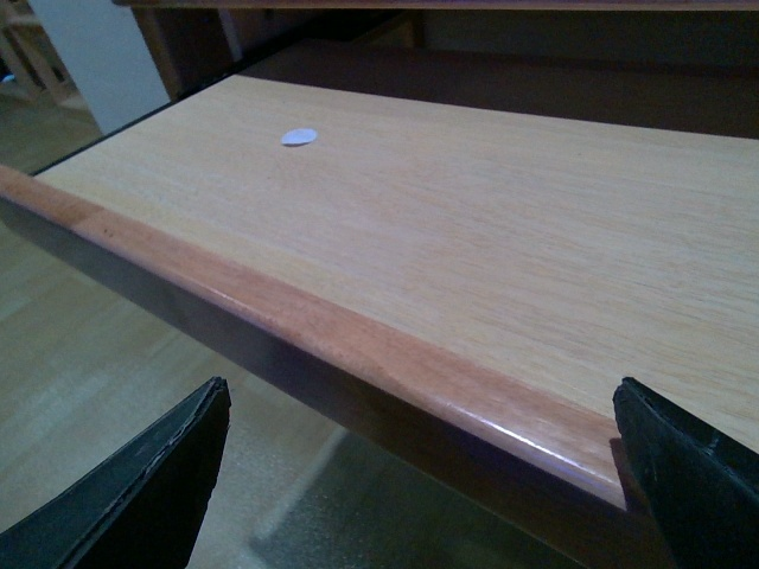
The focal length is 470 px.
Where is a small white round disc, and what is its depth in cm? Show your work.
Position in the image: (299, 135)
Edge pixels: (281, 137), (316, 137)
Apparent size = 316 - 281 = 35 px
Physical size ≈ 2.5 cm
Depth = focal length * physical size / apparent size = 470 * 2.5 / 35 = 33.6 cm
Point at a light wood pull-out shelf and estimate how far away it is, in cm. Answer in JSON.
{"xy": [357, 344], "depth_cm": 15.1}
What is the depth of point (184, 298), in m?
0.194
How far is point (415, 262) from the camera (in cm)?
20.6
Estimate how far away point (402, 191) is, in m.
0.252
